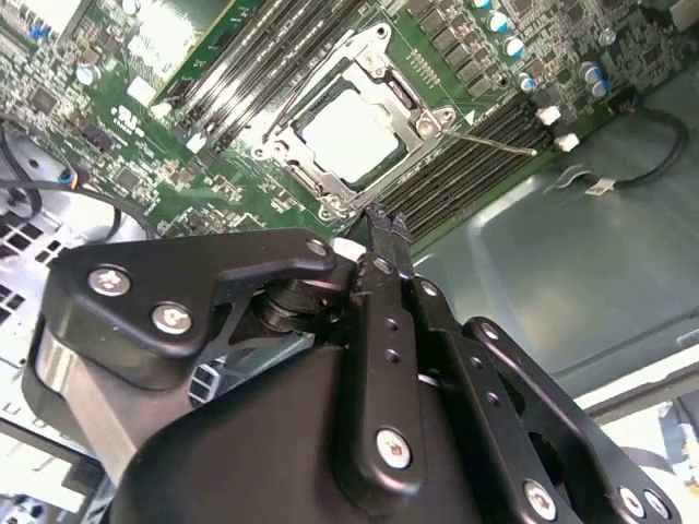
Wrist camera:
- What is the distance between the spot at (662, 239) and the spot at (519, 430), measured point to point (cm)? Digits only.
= 14.5
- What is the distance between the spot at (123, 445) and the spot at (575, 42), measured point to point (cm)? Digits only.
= 25.2
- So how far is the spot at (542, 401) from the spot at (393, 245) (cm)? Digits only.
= 6.5
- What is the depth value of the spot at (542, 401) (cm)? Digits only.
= 9.8
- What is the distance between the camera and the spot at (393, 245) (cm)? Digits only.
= 14.3
